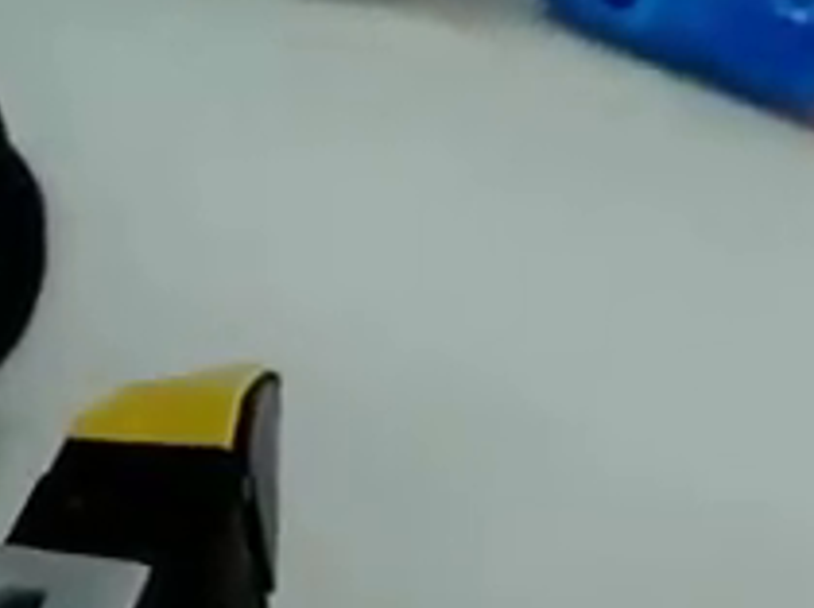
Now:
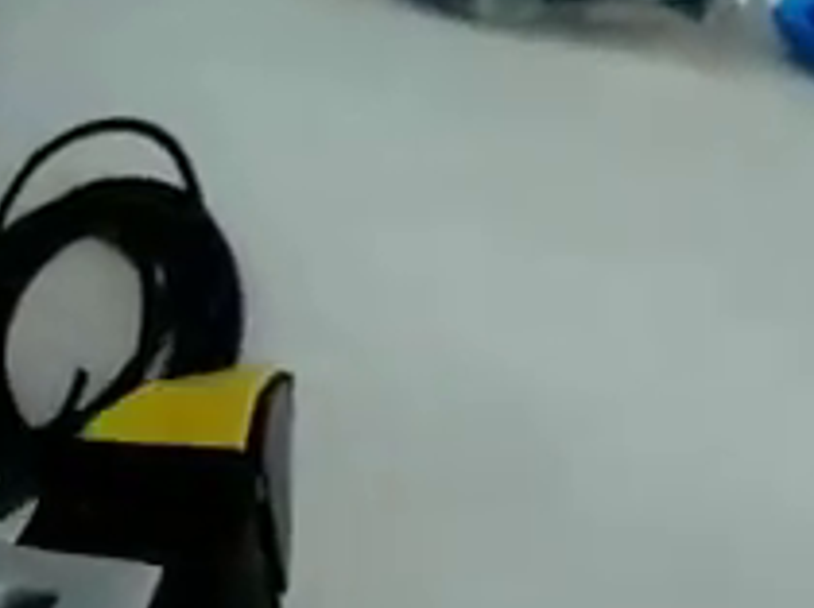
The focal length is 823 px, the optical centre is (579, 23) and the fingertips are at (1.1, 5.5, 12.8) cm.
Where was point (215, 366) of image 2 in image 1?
[25, 296]
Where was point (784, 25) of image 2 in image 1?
out of view
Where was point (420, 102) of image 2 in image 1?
[210, 56]
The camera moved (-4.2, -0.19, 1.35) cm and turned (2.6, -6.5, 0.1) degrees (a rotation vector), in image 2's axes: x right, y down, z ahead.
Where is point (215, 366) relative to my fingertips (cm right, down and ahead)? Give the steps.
Match in image 1: (25, 296)
Lens distortion: too large to triangulate
Depth ≈ 17.7 cm
Right of the camera ≈ -9.0 cm
Down from the camera ≈ 8.5 cm
Offset = (right, down, depth) − fingertips = (-9.0, 8.5, 17.7) − (1.1, 5.5, 12.8) = (-10.1, 3.0, 4.9) cm
Would closing now pinch that exact spot? no
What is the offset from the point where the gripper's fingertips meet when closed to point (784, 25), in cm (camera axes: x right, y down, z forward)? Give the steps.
Match in image 1: out of view, so can't triangulate
Depth ≈ 23.1 cm
Right of the camera ≈ 5.9 cm
Down from the camera ≈ 0.0 cm
Offset = (right, down, depth) − fingertips = (5.9, 0.0, 23.1) − (1.1, 5.5, 12.8) = (4.8, -5.5, 10.3) cm
Would closing now pinch that exact spot? no
